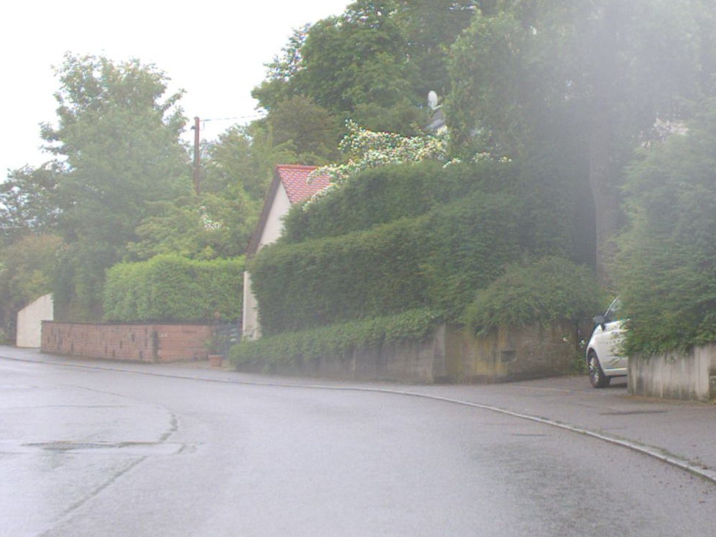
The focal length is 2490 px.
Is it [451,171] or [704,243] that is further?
[451,171]

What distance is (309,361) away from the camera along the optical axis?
200ft

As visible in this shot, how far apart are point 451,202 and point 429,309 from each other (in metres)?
5.17

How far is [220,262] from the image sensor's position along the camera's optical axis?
80016mm

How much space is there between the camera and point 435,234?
51196 millimetres

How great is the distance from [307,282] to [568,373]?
18038mm

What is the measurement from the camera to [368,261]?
183 feet

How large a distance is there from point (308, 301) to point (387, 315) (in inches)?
301

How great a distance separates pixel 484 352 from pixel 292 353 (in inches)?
580

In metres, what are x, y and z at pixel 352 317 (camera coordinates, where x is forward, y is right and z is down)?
(58.47, -0.13, 1.13)

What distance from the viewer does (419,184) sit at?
56633 mm

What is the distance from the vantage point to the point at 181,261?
263ft

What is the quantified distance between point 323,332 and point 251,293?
835 inches

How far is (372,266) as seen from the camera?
55.8 metres

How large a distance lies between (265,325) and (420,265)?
2275 centimetres

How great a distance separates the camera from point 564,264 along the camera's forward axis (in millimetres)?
46439

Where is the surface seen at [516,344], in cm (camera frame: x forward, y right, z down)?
(4606, 293, 139)

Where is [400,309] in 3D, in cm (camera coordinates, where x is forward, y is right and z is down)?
(5370, 92, 88)

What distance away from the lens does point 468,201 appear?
159ft
